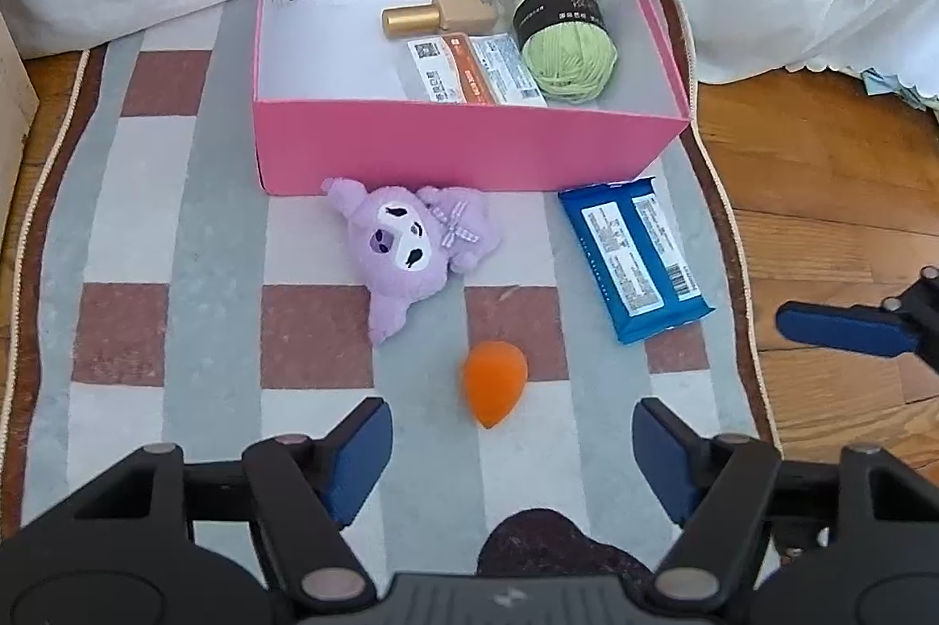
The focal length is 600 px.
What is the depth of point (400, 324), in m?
0.375
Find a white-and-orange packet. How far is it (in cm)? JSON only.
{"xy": [472, 72], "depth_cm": 44.8}
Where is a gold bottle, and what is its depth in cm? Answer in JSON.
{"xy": [451, 9], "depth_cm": 46.8}
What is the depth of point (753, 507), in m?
0.073
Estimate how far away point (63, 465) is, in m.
0.282
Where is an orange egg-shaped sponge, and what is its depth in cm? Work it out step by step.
Position in the image: (493, 382)
Edges: (472, 419), (510, 343)
Span in pixels = √((510 − 472)² + (419 − 343)²) = 85 px
Real span ≈ 5.3 cm
Depth = focal length × real span ÷ span in pixels = 600 × 5.3 ÷ 85 = 37.4 cm
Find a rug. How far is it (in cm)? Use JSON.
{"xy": [179, 254], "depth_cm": 36.1}
